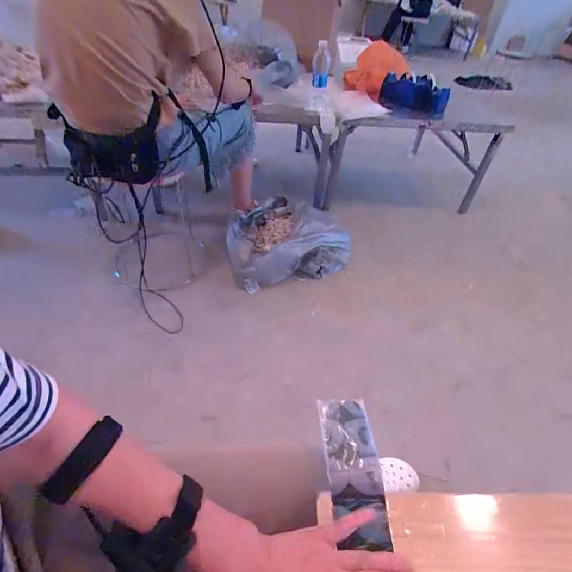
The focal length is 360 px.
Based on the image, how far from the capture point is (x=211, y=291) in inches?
52.99

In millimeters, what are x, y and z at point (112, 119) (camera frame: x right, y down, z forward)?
(-422, -405, 871)

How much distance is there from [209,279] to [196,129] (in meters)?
0.543

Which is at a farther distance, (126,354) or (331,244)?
(331,244)

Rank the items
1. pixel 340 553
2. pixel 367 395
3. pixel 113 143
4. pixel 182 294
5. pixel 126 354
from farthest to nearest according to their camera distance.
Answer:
pixel 182 294 → pixel 126 354 → pixel 367 395 → pixel 113 143 → pixel 340 553

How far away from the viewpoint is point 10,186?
4.650 feet

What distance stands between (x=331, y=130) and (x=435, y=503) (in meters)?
1.367

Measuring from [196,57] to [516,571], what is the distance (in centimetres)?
125.2

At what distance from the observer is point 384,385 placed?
40.98 inches

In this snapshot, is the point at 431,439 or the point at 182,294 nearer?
the point at 431,439

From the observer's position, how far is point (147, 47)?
0.842 meters

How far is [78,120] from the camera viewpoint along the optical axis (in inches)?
35.34

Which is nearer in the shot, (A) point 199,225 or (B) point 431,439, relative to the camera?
(B) point 431,439

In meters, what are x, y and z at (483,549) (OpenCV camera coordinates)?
(0.214, 0.287, 0.389)

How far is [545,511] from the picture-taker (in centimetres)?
41.9

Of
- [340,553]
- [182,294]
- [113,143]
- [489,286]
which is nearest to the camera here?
[340,553]

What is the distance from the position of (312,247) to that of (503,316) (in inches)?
31.06

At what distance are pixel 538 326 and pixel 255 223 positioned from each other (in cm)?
116.7

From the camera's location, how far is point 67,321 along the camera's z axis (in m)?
1.134

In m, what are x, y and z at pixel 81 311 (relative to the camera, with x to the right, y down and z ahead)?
(-0.656, 0.081, 1.148)

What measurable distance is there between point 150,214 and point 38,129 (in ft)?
1.565

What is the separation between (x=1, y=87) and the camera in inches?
49.71

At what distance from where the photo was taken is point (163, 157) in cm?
92.7
